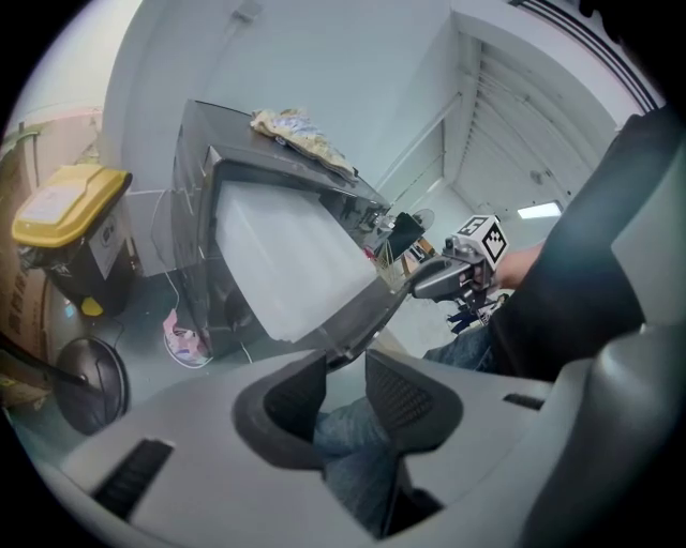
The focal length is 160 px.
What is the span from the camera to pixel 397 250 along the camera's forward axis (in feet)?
9.200

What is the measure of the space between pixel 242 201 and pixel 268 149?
0.434ft

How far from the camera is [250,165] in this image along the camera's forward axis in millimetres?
141

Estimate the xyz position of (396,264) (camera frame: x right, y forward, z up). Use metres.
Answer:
(1.102, 3.294, 0.174)

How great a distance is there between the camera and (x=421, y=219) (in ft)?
11.007

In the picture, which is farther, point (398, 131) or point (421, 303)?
point (421, 303)

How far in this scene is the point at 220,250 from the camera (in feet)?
0.641

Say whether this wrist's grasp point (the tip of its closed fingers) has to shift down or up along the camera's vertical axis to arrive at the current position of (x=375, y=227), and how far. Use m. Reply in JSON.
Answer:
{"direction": "up", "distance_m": 0.226}

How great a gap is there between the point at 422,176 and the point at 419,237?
68.18 inches

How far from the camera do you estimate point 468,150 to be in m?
2.310

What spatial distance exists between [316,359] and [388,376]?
0.045 meters

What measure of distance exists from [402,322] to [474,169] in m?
3.810

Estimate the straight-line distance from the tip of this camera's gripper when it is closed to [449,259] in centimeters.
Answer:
25.6

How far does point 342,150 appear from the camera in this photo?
108.4 centimetres

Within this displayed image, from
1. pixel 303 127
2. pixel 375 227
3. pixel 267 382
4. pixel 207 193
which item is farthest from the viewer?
pixel 375 227

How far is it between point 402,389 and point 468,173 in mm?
5076

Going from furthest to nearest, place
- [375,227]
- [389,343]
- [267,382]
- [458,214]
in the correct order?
[458,214] > [389,343] > [375,227] > [267,382]

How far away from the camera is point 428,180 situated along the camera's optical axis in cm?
357.2

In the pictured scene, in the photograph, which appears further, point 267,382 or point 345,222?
point 345,222

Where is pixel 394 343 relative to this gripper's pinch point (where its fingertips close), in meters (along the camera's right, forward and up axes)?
(0.619, 1.721, -0.805)

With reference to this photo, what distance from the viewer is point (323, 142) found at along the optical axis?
319 millimetres

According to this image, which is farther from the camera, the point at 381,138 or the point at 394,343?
the point at 394,343

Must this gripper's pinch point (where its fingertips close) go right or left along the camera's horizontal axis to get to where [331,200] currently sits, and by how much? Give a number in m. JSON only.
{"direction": "left", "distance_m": 0.030}

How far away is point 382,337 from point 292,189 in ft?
5.889

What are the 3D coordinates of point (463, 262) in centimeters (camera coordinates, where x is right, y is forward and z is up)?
(20.0, 23.3, 1.7)

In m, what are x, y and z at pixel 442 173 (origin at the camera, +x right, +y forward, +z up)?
(2.876, 3.845, 2.911)

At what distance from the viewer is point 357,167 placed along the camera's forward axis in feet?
4.558
